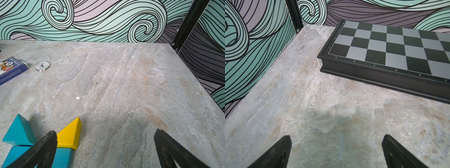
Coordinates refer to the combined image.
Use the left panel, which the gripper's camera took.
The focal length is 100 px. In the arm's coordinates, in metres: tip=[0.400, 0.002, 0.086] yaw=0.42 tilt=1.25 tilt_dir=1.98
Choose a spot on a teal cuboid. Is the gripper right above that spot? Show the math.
Teal cuboid: at (60, 160)
Spot straight below the gripper: (103, 161)
Gap right in the image ≈ -0.059 m
Gap up in the image ≈ -0.001 m
Image right, in the arm's axes = (cos(yaw), sin(yaw)) = (cos(0.42), sin(0.42)) = (0.913, 0.408)
Image up, in the arm's axes = (-sin(yaw), cos(yaw)) = (-0.408, 0.913)
Move = gap right × image right + gap up × image up = -0.059 × (0.913, 0.408) + (-0.001) × (-0.408, 0.913) = (-0.053, -0.025) m
Target = tip + move = (0.400, 0.002) + (-0.053, -0.025) = (0.347, -0.023) m
Length of the move = √((-0.053)² + (-0.025)²) = 0.059 m
Lined up (within 0.02 m)? 0.059 ≥ 0.02, so no
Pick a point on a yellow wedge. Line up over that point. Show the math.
Yellow wedge: at (71, 134)
Spot straight below the gripper: (103, 161)
Gap right in the image ≈ -0.050 m
Gap up in the image ≈ 0.029 m
Image right, in the arm's axes = (cos(yaw), sin(yaw)) = (cos(0.42), sin(0.42)) = (0.913, 0.408)
Image up, in the arm's axes = (-sin(yaw), cos(yaw)) = (-0.408, 0.913)
Move = gap right × image right + gap up × image up = -0.050 × (0.913, 0.408) + 0.029 × (-0.408, 0.913) = (-0.057, 0.006) m
Target = tip + move = (0.400, 0.002) + (-0.057, 0.006) = (0.343, 0.008) m
Length of the move = √((-0.057)² + 0.006²) = 0.057 m
Lined up to begin with (within 0.02 m)? 0.057 ≥ 0.02, so no
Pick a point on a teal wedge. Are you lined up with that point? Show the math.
Teal wedge: at (19, 131)
Spot straight below the gripper: (103, 161)
Gap right in the image ≈ -0.126 m
Gap up in the image ≈ 0.029 m
Image right, in the arm's axes = (cos(yaw), sin(yaw)) = (cos(0.42), sin(0.42)) = (0.913, 0.408)
Image up, in the arm's axes = (-sin(yaw), cos(yaw)) = (-0.408, 0.913)
Move = gap right × image right + gap up × image up = -0.126 × (0.913, 0.408) + 0.029 × (-0.408, 0.913) = (-0.127, -0.025) m
Target = tip + move = (0.400, 0.002) + (-0.127, -0.025) = (0.273, -0.023) m
Length of the move = √((-0.127)² + (-0.025)²) = 0.129 m
Lined up (within 0.02 m)? 0.129 ≥ 0.02, so no
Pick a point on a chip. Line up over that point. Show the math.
Chip: at (42, 66)
Spot straight below the gripper: (103, 161)
Gap right in the image ≈ -0.181 m
Gap up in the image ≈ 0.215 m
Image right, in the arm's axes = (cos(yaw), sin(yaw)) = (cos(0.42), sin(0.42)) = (0.913, 0.408)
Image up, in the arm's axes = (-sin(yaw), cos(yaw)) = (-0.408, 0.913)
Move = gap right × image right + gap up × image up = -0.181 × (0.913, 0.408) + 0.215 × (-0.408, 0.913) = (-0.253, 0.122) m
Target = tip + move = (0.400, 0.002) + (-0.253, 0.122) = (0.147, 0.124) m
Length of the move = √((-0.253)² + 0.122²) = 0.281 m
Lined up to begin with (within 0.02 m)? 0.281 ≥ 0.02, so no
